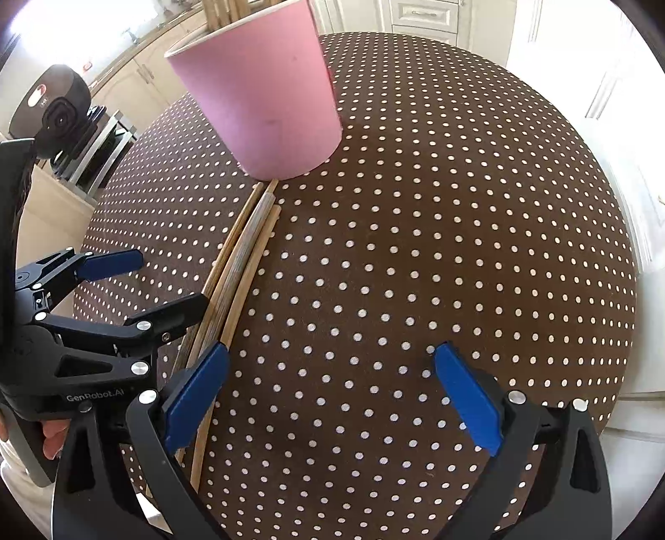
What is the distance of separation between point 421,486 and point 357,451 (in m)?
0.04

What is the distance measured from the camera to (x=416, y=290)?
12.9 centimetres

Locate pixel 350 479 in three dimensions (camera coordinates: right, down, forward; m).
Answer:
(0.010, 0.108, 0.102)

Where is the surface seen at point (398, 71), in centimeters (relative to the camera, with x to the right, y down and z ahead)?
(6.7, -19.8, 19.8)

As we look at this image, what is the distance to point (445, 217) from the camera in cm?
13.9

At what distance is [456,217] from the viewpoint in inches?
5.47

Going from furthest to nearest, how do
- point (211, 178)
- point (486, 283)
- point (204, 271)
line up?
point (211, 178) > point (204, 271) > point (486, 283)

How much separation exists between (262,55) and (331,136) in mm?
80

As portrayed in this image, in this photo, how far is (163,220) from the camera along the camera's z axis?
18.4cm

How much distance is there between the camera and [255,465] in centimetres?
11.1

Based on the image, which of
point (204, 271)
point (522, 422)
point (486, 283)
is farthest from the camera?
point (204, 271)

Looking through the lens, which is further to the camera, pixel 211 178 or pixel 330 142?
pixel 211 178

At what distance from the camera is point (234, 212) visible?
169mm

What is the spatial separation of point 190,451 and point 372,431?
0.11 meters

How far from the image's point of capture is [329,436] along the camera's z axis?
0.11m

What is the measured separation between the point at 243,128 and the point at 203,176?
0.09 metres

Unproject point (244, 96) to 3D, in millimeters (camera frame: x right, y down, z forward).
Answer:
(-45, -89, 106)

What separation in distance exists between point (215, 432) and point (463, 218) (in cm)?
19.4

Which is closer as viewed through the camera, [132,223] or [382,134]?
[382,134]

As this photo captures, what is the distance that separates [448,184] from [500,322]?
8.9 centimetres

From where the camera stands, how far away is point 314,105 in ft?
0.44

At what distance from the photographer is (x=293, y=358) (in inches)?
5.07

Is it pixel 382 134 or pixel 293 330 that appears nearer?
pixel 293 330
